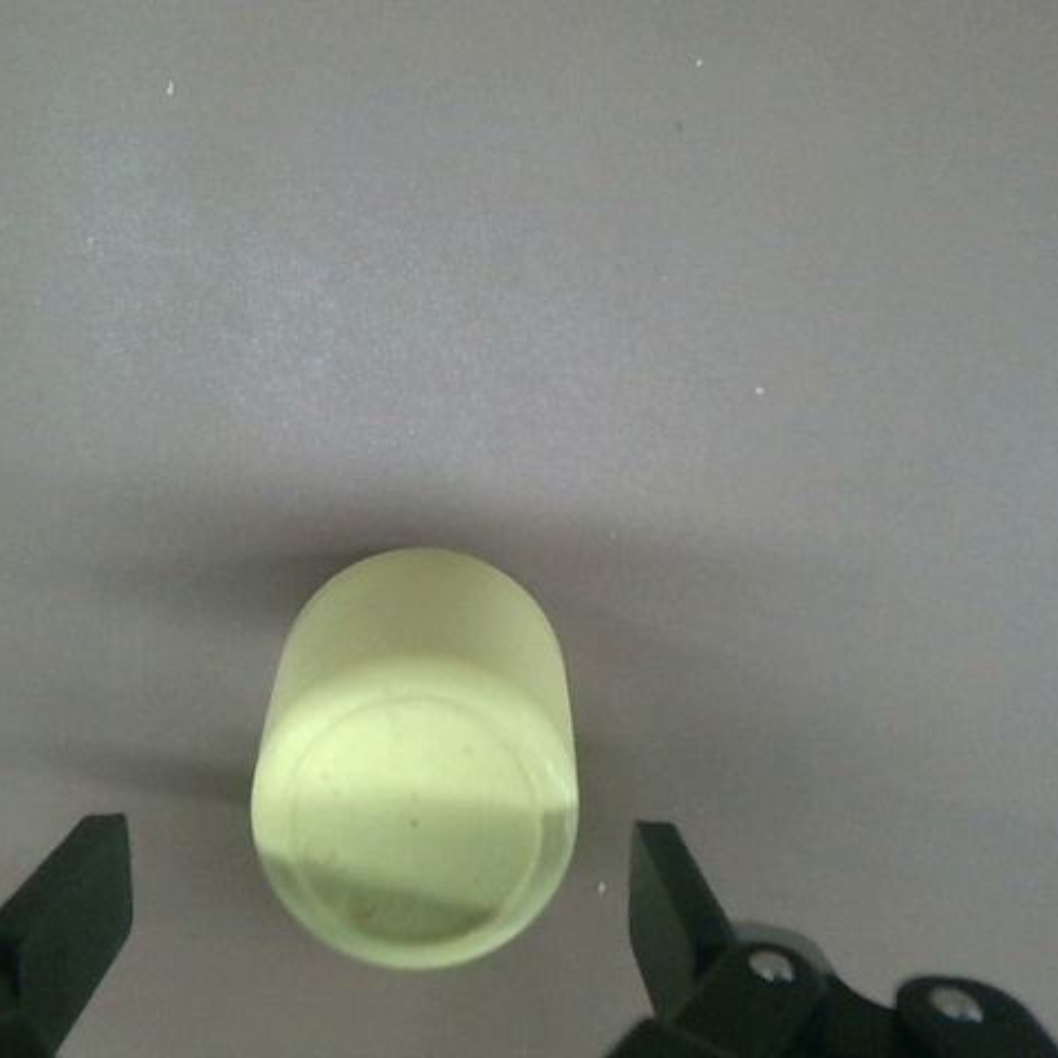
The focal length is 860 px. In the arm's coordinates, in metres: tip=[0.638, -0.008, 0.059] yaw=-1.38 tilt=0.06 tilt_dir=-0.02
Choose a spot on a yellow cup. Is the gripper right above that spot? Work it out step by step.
Yellow cup: pixel (417, 761)
Spot straight below the gripper: (388, 842)
Error right in the picture ≈ 0.006 m
Error up in the picture ≈ 0.023 m
Picture right, in the arm's axes = (cos(yaw), sin(yaw)) = (cos(-1.38), sin(-1.38)) = (0.190, -0.982)
Picture up, in the arm's axes = (-sin(yaw), cos(yaw)) = (0.982, 0.190)
Move = error right * picture right + error up * picture up = 0.006 * (0.190, -0.982) + 0.023 * (0.982, 0.190) = (0.024, -0.002) m
Target = tip + move = (0.638, -0.008) + (0.024, -0.002) = (0.662, -0.010) m
Distance to move = sqrt(0.024^2 + (-0.002)^2) = 0.024 m
Lined up (within 0.02 m)? 0.024 >= 0.02, so no
